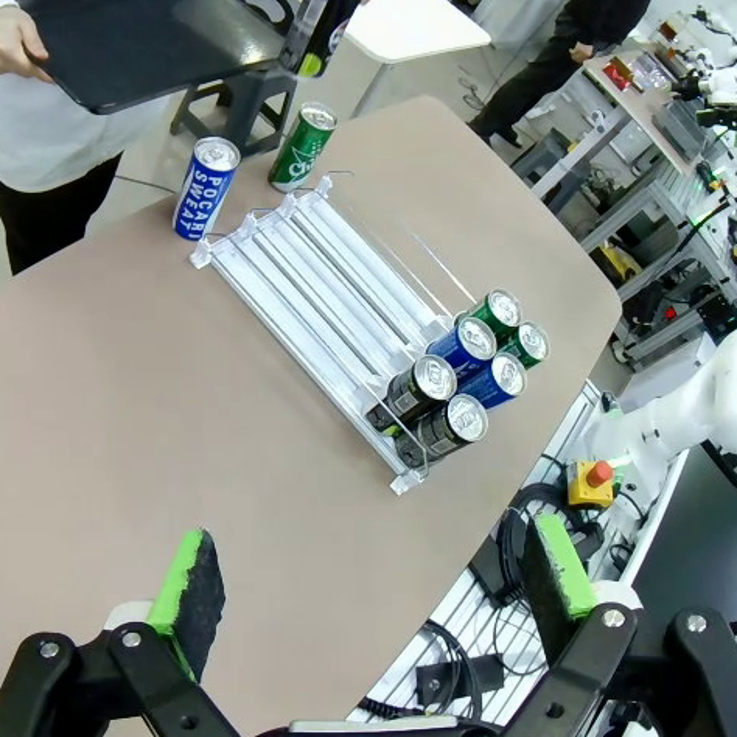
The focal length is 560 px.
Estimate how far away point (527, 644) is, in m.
0.799
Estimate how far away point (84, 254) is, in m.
0.606
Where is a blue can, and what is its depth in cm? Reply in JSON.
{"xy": [213, 160], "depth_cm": 57.1}
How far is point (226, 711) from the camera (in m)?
0.478
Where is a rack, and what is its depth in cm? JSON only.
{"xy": [324, 283], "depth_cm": 71.9}
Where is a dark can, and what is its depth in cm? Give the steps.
Location: (428, 384)
Endpoints: (397, 375), (422, 412)
Size in the image = √((422 − 397)² + (412 − 375)²) = 45 px
True size ≈ 4.9 cm
Depth = focal length × true size ÷ size in the image = 560 × 4.9 ÷ 45 = 61.0 cm
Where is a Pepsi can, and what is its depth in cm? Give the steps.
Location: (465, 347)
Endpoints: (450, 363), (487, 325)
Size in the image = √((487 − 450)² + (363 − 325)²) = 53 px
True size ≈ 6.0 cm
Depth = focal length × true size ÷ size in the image = 560 × 6.0 ÷ 53 = 63.4 cm
